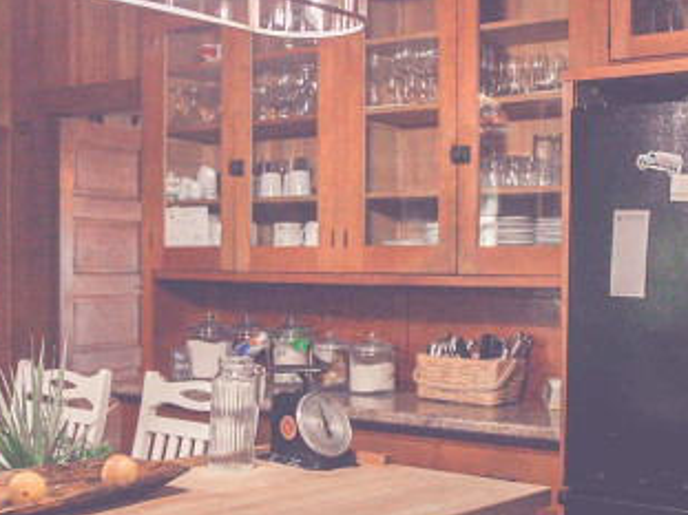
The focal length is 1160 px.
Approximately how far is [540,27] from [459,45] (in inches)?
10.1

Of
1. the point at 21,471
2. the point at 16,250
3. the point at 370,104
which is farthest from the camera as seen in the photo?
the point at 16,250

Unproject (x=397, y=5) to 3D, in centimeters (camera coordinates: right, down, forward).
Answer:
(17, -85, 398)

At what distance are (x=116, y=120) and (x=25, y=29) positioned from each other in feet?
2.98

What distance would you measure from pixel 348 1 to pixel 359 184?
1.48 m

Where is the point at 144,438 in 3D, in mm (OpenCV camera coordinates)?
(-608, 554, 3479)

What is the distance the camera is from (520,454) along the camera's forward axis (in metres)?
3.34

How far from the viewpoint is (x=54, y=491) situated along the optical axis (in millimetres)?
1984

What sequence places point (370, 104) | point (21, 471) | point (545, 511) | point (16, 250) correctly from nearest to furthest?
point (21, 471), point (545, 511), point (370, 104), point (16, 250)

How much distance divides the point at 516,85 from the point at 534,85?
2.4 inches

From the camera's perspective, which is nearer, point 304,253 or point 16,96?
point 304,253

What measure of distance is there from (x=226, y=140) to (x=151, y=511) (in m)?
2.40

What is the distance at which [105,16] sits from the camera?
5138 mm

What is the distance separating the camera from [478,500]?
88.5 inches

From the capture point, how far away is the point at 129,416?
4488 mm

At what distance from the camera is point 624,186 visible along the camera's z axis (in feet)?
10.2

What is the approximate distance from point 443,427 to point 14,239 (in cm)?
278

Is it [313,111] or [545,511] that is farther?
[313,111]

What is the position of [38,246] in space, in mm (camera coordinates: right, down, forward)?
(-1474, -54, 5494)

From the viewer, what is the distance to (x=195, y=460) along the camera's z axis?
2525 millimetres

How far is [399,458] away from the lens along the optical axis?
355 cm

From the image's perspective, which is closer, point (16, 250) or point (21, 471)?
point (21, 471)

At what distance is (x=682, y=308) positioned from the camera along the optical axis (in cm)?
301
